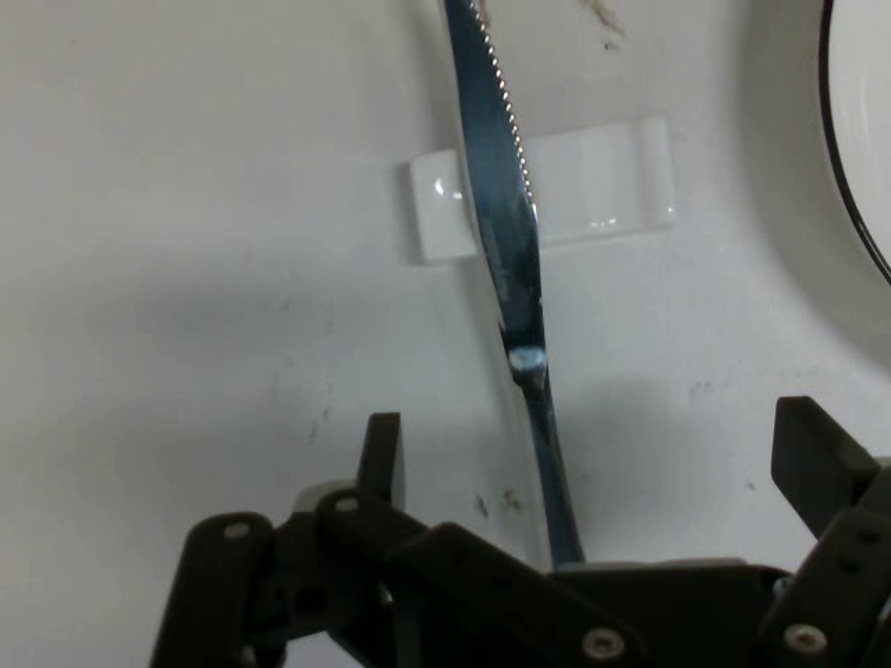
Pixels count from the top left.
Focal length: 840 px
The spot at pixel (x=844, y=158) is 1 in above the table.
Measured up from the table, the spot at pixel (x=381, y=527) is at 5 in.
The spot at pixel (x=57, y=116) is 0 in above the table.
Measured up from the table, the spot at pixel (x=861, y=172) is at 1 in.
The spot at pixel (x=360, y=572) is 5 in above the table.
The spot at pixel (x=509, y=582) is 6 in above the table.
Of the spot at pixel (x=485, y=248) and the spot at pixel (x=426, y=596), the spot at pixel (x=485, y=248) is lower.
